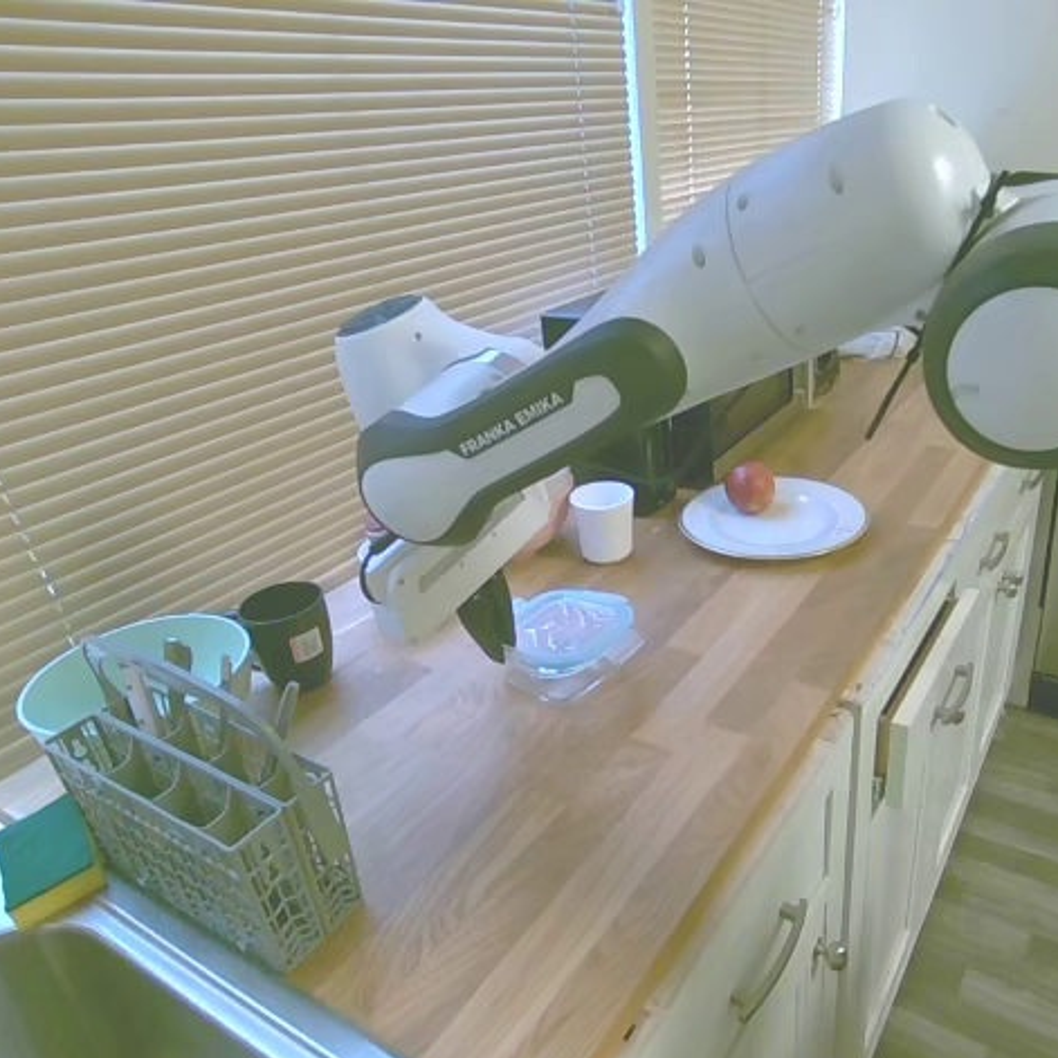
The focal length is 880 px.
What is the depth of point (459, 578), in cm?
76.1
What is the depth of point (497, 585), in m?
0.816
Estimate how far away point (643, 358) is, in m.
0.474
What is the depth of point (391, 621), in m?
0.716
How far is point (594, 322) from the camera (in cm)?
49.0
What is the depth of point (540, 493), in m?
0.824
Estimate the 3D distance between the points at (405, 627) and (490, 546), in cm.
10.9
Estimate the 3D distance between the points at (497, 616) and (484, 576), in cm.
5.4
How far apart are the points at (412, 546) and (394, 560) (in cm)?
1.9
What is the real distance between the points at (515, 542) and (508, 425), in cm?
30.6
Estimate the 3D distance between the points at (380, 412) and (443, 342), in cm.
7.4
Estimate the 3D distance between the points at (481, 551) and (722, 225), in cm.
40.8
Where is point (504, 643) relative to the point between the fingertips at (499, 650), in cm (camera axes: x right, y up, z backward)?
0.6, 0.8, 0.9
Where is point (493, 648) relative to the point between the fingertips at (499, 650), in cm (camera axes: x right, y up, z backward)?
-0.3, 0.4, 1.8
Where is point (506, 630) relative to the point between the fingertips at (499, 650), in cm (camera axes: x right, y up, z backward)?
0.9, 2.1, 1.6
